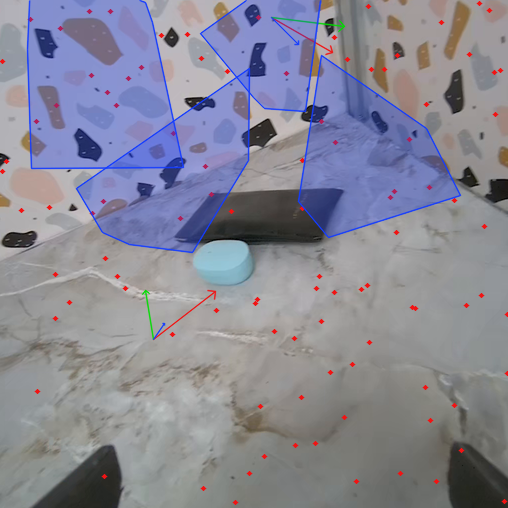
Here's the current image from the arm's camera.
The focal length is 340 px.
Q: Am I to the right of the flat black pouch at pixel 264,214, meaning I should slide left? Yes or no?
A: yes
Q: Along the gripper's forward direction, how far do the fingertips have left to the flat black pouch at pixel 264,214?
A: ~10.9in
